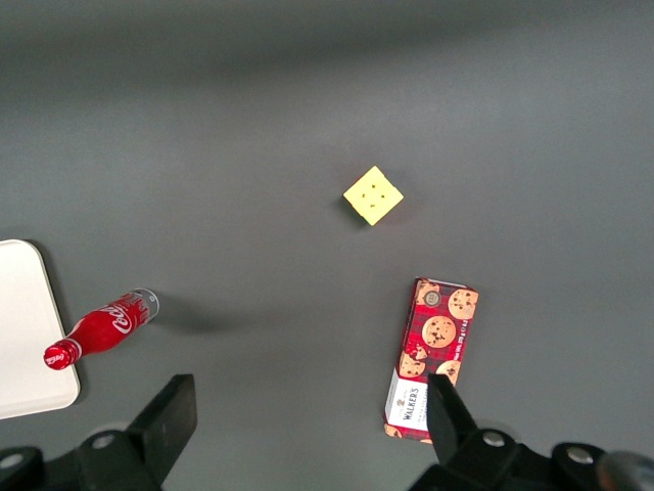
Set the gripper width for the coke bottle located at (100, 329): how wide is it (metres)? 0.052 metres
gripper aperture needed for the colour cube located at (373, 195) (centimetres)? 5.7 centimetres
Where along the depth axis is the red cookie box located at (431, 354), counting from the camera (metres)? 0.561 metres
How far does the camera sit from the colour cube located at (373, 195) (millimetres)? 512 millimetres
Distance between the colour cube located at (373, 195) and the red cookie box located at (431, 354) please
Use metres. 0.242 metres
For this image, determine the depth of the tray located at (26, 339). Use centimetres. 59.6 centimetres
